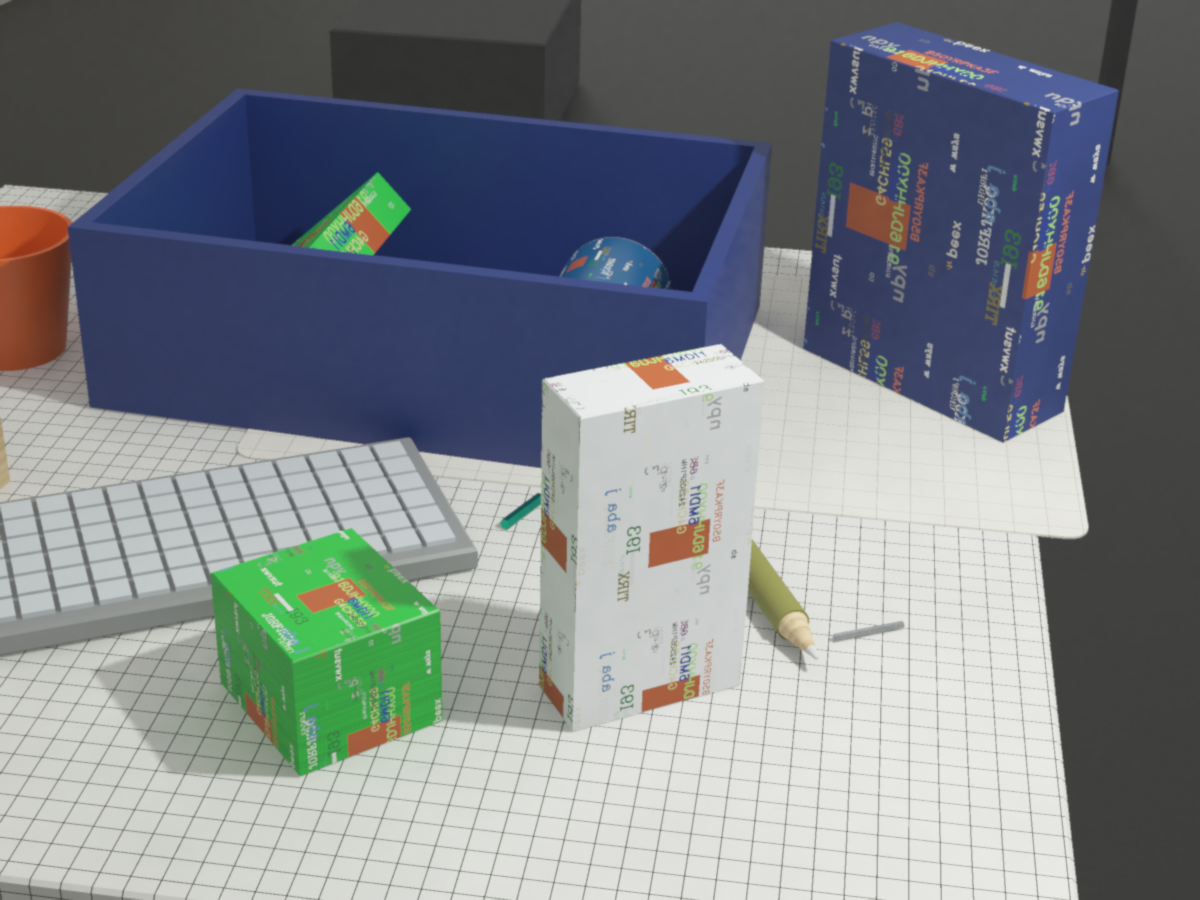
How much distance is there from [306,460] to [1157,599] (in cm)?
158.5

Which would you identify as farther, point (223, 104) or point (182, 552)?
point (223, 104)

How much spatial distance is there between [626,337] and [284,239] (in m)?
0.400

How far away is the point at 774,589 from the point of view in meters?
0.965

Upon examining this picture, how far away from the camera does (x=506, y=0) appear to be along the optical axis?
3843 millimetres

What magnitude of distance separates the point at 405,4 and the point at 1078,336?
1.575 metres

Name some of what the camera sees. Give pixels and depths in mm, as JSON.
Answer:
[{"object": "box", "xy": [328, 649], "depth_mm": 829}]

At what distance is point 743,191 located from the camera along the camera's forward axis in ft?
3.831

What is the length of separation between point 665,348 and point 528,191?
0.946ft

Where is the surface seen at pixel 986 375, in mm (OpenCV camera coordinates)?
(235, -45, 1133)

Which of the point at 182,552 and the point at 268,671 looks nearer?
the point at 268,671

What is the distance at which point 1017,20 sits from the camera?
4.599 meters

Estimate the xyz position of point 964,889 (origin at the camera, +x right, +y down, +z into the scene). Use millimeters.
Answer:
(156, 189, 800)

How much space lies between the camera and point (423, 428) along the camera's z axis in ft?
3.622

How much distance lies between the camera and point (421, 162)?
1.297 metres

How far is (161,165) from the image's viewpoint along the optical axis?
3.879 ft

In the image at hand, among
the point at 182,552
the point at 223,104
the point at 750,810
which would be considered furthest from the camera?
the point at 223,104

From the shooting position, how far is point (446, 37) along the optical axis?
361.7cm
